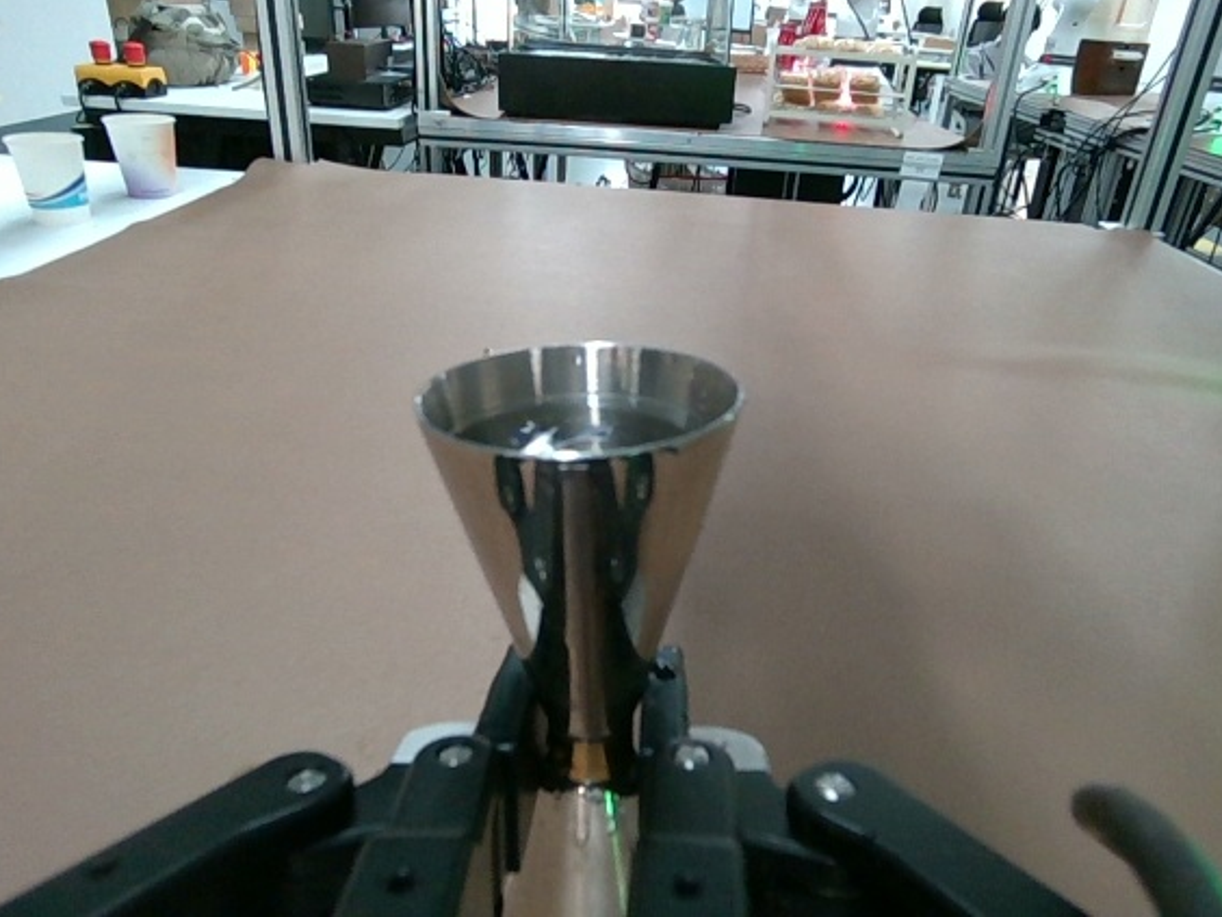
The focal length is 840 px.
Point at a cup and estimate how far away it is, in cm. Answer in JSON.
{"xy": [141, 137], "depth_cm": 97.2}
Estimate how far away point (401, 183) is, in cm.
110.0
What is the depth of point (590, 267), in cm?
81.9
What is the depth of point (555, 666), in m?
0.12
